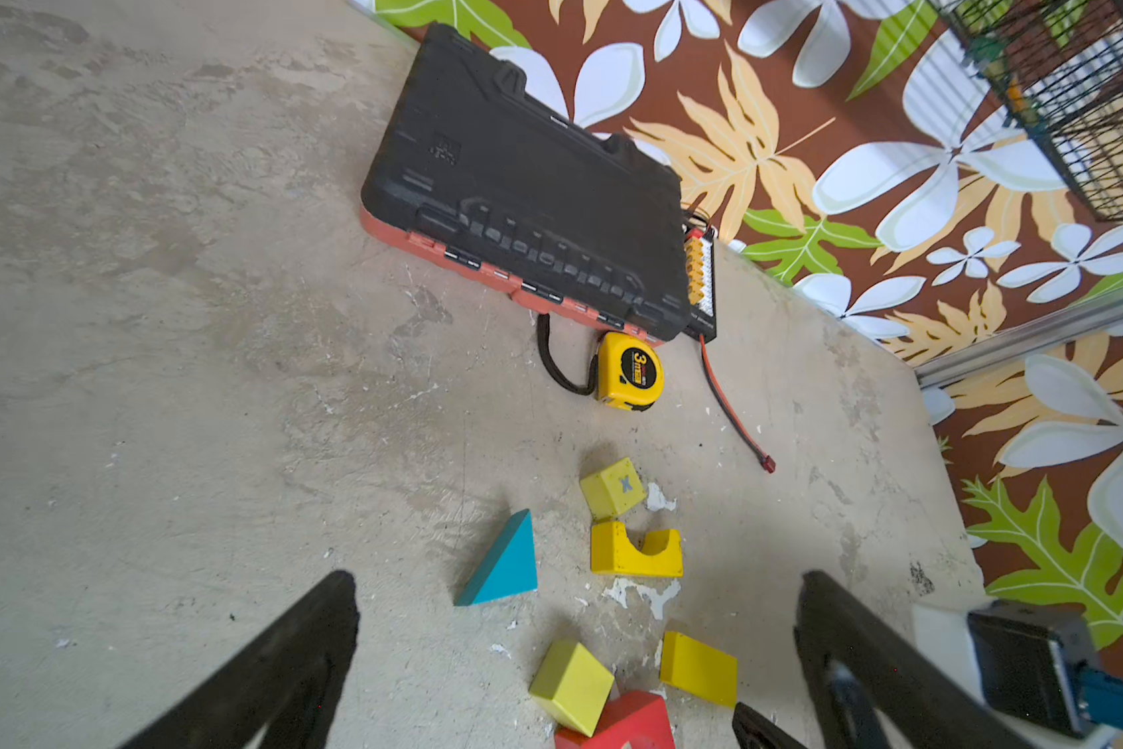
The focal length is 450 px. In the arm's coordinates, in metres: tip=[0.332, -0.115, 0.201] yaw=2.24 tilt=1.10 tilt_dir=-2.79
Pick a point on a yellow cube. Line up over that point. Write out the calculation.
Yellow cube: pixel (573, 680)
Where the gripper would land: (381, 627)
Error right in the image ≈ 0.097 m
Error up in the image ≈ -0.024 m
Image right, in the arm's axes = (cos(yaw), sin(yaw)) = (cos(2.24), sin(2.24)) = (-0.620, 0.784)
Image up, in the arm's axes = (-sin(yaw), cos(yaw)) = (-0.784, -0.620)
Move = error right * image right + error up * image up = 0.097 * (-0.620, 0.784) + (-0.024) * (-0.784, -0.620) = (-0.041, 0.091) m
Target = tip + move = (0.332, -0.115) + (-0.041, 0.091) = (0.291, -0.024) m
Distance to move = sqrt((-0.041)^2 + 0.091^2) = 0.100 m
Lined up before moving (within 0.02 m)? 0.100 >= 0.02, so no
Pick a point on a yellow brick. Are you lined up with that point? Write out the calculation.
Yellow brick: pixel (696, 667)
Where the gripper would land: (381, 627)
Error right in the image ≈ 0.203 m
Error up in the image ≈ -0.022 m
Image right, in the arm's axes = (cos(yaw), sin(yaw)) = (cos(2.24), sin(2.24)) = (-0.620, 0.784)
Image up, in the arm's axes = (-sin(yaw), cos(yaw)) = (-0.784, -0.620)
Move = error right * image right + error up * image up = 0.203 * (-0.620, 0.784) + (-0.022) * (-0.784, -0.620) = (-0.109, 0.173) m
Target = tip + move = (0.332, -0.115) + (-0.109, 0.173) = (0.223, 0.058) m
Distance to move = sqrt((-0.109)^2 + 0.173^2) = 0.204 m
Lined up (within 0.02 m)? 0.204 >= 0.02, so no
